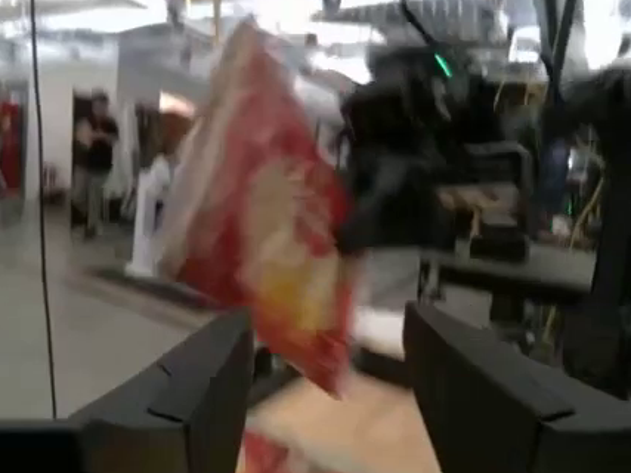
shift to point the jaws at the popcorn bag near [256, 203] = Left by 2.2 cm; up by 0.6 cm
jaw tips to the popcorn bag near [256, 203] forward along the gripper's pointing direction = 9.0 cm
